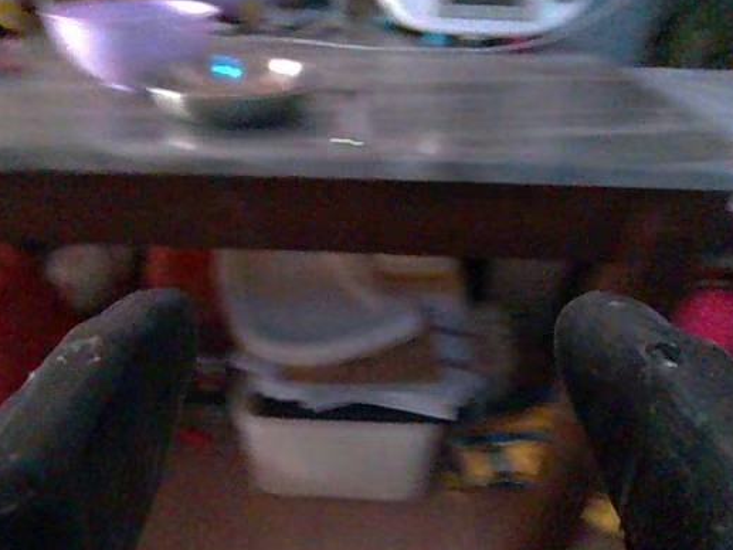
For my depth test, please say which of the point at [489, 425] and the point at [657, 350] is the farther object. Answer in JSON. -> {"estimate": "point at [489, 425]"}
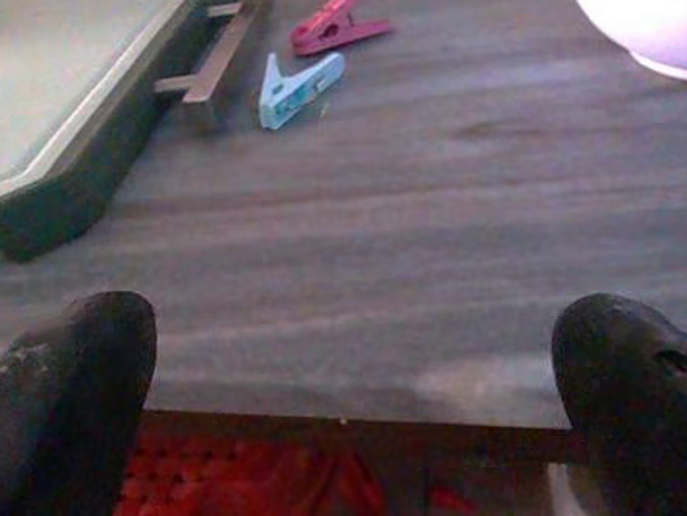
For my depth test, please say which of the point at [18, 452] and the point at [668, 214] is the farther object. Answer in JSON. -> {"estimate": "point at [668, 214]"}
